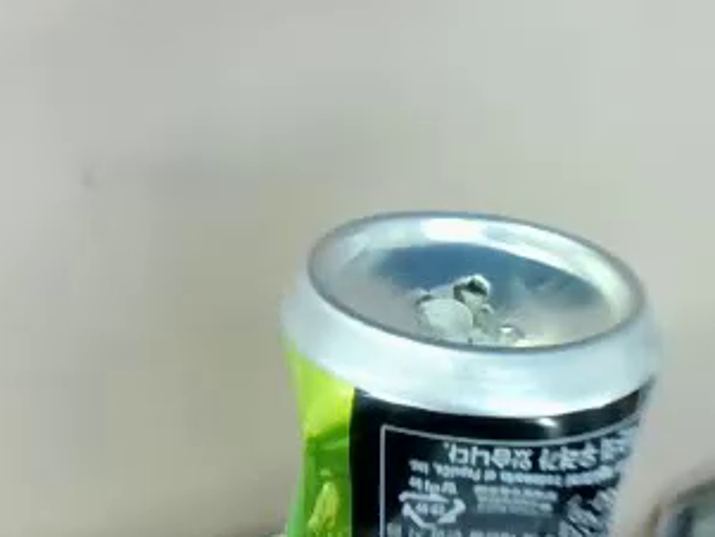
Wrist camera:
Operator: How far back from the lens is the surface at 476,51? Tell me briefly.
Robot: 27.7cm, roughly.
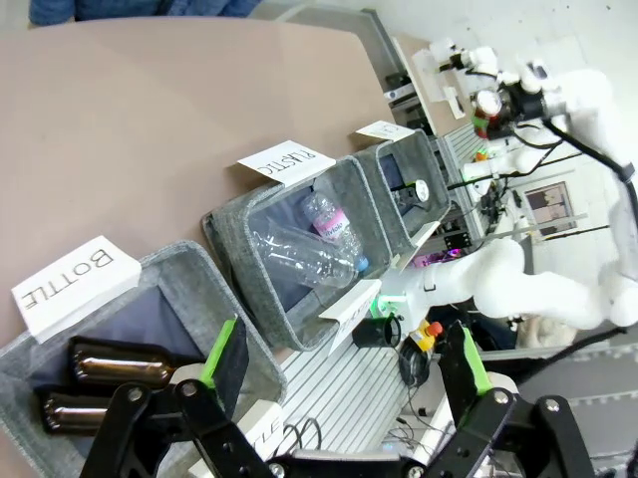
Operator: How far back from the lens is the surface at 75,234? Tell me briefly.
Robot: 35.8cm, roughly.
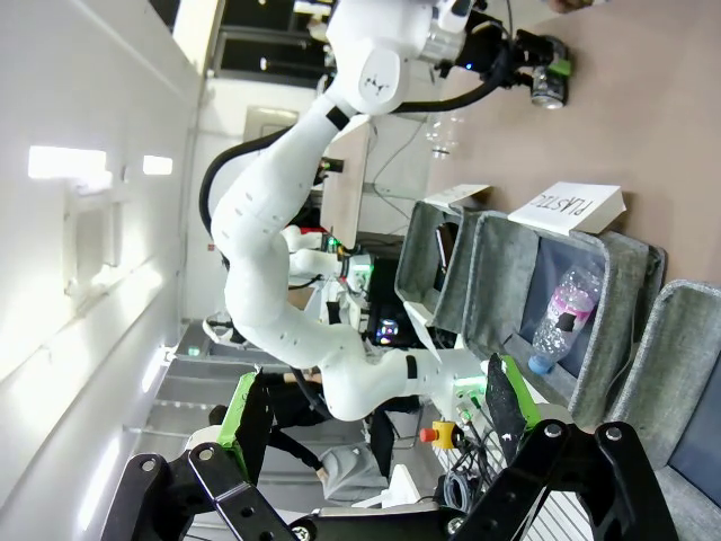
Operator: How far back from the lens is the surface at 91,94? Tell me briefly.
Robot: 224.9cm, roughly.
